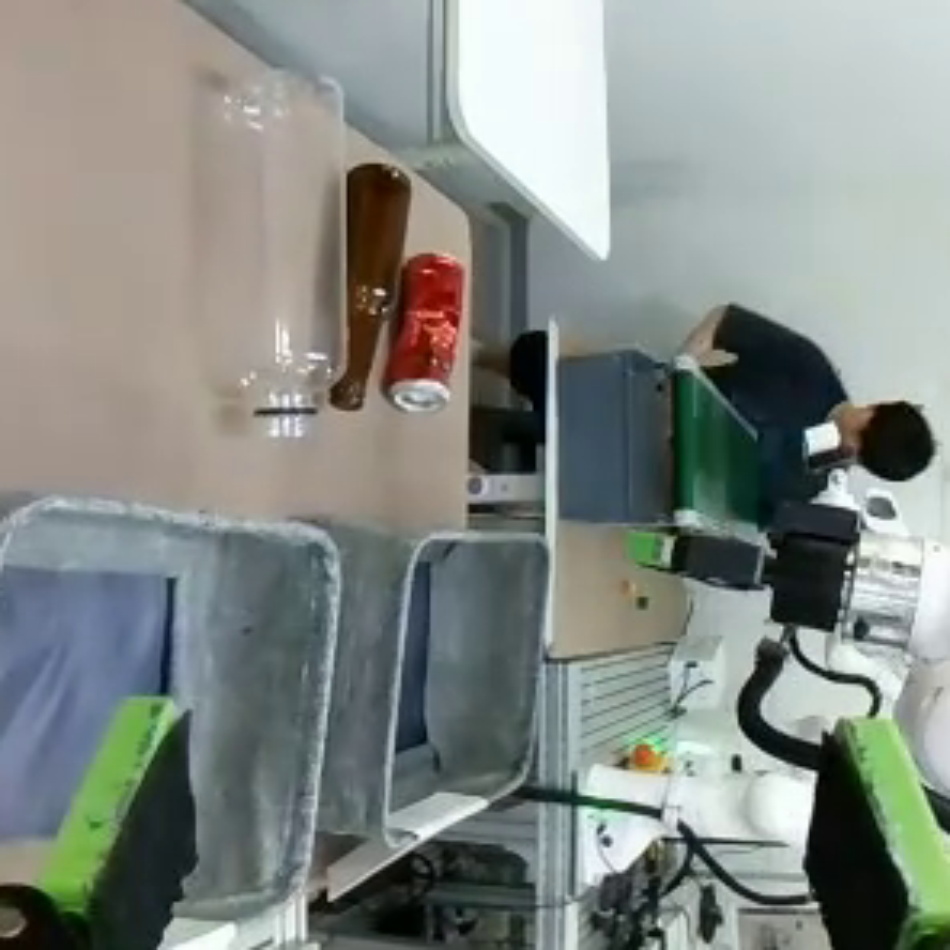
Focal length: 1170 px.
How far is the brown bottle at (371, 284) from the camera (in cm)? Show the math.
True span ~ 18.9 cm
Endpoints: (363, 398), (380, 164)
Span in pixels = sqrt((380 - 363)**2 + (398 - 164)**2) = 235 px
Depth = focal length * true span / span in pixels = 1170 * 18.9 / 235 = 94.1 cm
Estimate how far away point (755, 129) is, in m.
2.96
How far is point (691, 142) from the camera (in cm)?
309.7
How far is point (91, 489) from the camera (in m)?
0.62
